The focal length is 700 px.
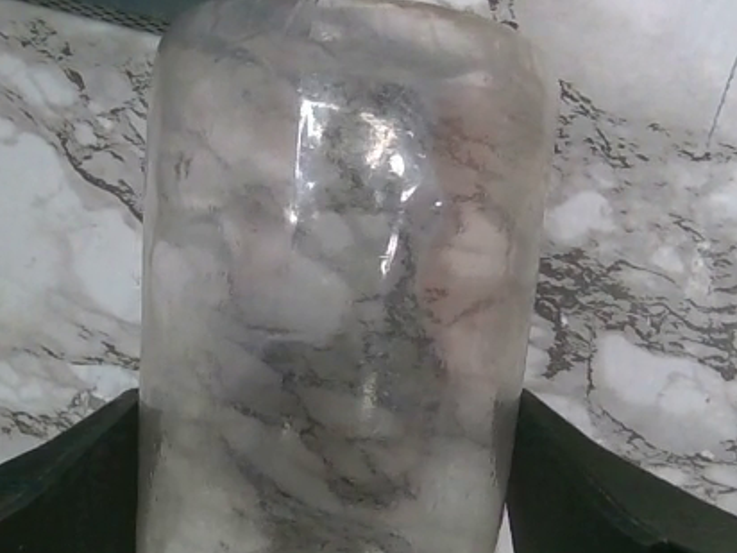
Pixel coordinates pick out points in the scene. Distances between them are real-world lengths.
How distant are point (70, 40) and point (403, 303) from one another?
11.3cm

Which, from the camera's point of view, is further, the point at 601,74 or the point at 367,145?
the point at 601,74

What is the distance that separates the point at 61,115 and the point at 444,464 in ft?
0.408

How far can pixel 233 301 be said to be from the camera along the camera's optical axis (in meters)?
0.109

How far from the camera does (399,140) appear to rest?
106mm

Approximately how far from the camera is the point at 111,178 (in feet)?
0.564

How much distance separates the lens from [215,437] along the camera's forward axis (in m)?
0.113

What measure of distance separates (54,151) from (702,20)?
0.154m

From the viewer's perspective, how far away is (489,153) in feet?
0.366

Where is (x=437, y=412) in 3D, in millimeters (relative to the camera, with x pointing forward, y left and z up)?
(115, -11, -22)

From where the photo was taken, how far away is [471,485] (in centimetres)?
12.1

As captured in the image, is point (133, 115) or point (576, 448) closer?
point (576, 448)

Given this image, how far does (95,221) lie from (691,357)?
5.87 inches

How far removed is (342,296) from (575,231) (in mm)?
80

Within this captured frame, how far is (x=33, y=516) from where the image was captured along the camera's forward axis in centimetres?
8.7

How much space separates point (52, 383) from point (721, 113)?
0.176 m

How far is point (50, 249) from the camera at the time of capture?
0.574 feet

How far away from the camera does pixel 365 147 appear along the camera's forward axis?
0.106m

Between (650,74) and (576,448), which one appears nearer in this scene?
(576,448)

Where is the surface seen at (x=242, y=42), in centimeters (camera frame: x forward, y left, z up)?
(10.7, 1.9, 3.5)

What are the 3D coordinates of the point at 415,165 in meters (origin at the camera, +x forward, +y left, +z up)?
(0.107, -0.007, 0.017)
